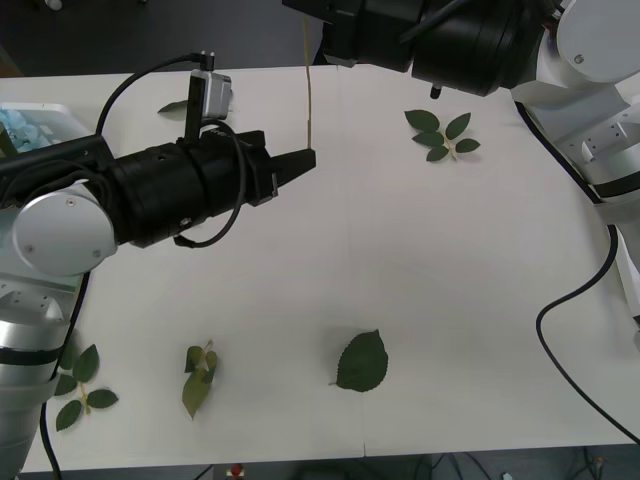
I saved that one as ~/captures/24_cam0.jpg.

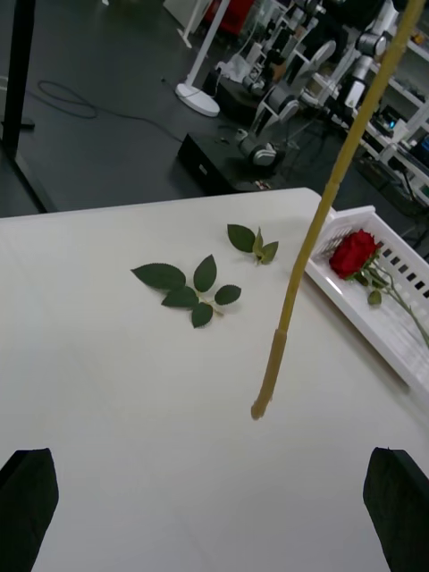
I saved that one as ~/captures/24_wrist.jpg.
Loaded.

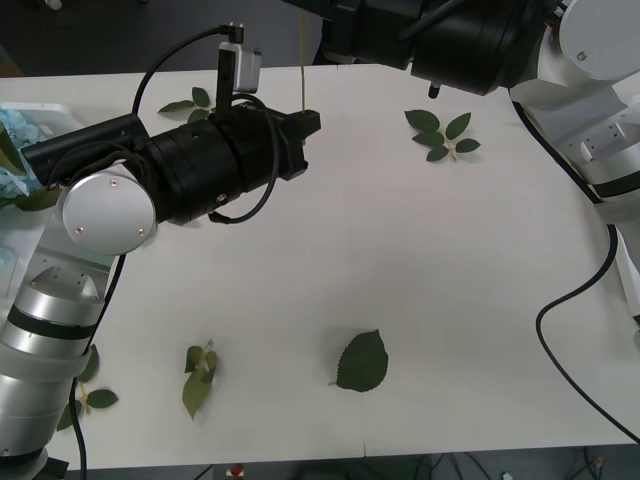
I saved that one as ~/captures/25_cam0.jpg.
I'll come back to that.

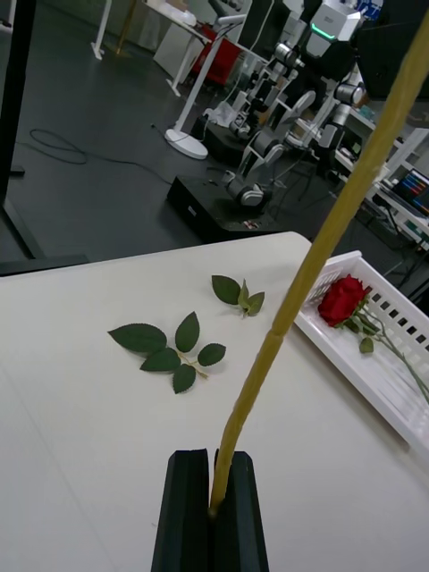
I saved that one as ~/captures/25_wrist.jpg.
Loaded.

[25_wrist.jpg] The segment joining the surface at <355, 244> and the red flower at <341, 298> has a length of 3441 millimeters.
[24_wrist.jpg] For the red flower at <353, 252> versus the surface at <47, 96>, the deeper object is the surface at <47, 96>.
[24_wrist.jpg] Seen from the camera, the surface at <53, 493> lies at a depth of 102 millimeters.
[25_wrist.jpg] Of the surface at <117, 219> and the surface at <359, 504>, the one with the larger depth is the surface at <117, 219>.
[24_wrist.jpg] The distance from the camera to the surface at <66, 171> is 1799 millimeters.
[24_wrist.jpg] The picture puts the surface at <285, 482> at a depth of 387 millimeters.
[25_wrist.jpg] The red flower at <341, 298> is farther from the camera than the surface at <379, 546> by 286 millimeters.
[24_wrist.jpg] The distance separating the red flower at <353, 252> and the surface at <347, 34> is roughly 1822 millimeters.
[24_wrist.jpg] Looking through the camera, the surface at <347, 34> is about 1901 millimeters away.
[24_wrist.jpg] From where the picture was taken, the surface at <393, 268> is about 806 millimeters away.
